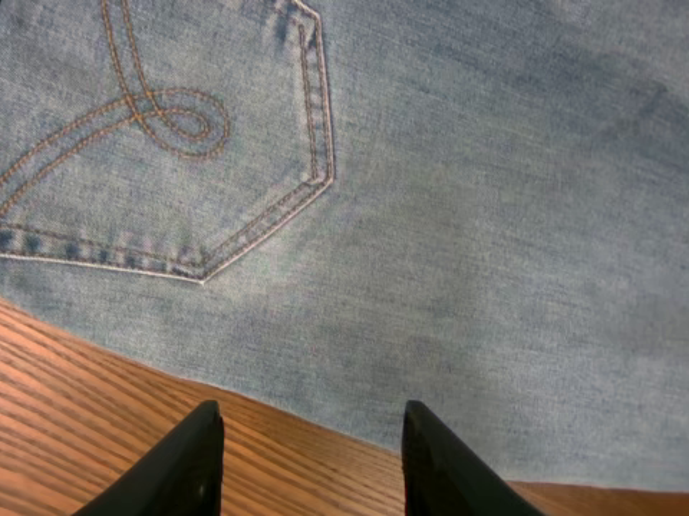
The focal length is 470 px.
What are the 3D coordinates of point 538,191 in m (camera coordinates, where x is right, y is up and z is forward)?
(0.089, 0.031, 0.220)

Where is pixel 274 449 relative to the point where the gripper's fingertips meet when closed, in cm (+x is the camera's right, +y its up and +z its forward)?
(-2.8, -6.1, 13.3)

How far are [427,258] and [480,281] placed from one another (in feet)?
0.10

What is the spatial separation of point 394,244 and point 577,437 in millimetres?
160

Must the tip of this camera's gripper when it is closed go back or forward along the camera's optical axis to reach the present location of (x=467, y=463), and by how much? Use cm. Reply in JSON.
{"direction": "back", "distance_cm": 2.7}

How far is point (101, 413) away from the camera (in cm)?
20.6

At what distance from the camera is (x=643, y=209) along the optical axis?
0.767 ft

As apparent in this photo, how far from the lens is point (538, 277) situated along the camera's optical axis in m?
0.23

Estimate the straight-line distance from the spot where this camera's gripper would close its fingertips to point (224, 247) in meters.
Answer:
0.12

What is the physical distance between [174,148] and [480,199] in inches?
5.29

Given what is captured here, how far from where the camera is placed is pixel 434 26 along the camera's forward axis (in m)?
0.19

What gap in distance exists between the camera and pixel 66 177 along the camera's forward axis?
0.18m

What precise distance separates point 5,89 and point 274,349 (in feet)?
0.49

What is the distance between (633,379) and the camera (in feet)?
0.86

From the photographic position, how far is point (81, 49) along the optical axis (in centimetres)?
16.7

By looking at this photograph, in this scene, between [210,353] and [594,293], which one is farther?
[594,293]

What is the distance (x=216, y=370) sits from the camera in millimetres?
211

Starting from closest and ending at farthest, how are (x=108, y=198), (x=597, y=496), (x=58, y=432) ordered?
(x=108, y=198) → (x=58, y=432) → (x=597, y=496)

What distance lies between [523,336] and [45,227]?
224mm

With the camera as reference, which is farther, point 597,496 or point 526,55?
point 597,496

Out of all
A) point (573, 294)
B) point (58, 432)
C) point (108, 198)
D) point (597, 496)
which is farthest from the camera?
point (597, 496)

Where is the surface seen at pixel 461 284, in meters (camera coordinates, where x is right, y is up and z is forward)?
(0.055, -0.013, 0.224)

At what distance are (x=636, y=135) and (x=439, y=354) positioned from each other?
13.7 cm

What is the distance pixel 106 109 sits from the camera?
0.17 m

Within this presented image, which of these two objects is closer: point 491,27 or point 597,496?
point 491,27

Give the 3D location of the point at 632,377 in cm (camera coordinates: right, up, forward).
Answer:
(15.6, -6.5, 26.1)

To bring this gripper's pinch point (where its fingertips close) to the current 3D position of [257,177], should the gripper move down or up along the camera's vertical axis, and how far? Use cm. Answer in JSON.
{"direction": "up", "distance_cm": 6.8}
